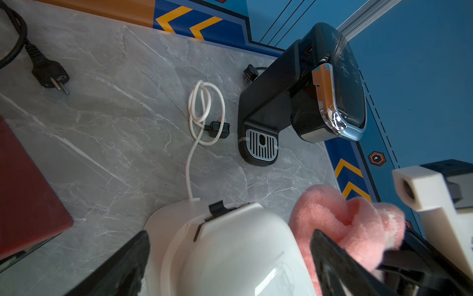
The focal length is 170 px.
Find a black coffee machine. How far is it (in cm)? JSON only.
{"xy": [301, 102], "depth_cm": 28.7}
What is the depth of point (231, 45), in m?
0.531
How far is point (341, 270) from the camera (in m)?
0.074
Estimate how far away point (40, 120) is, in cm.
24.9
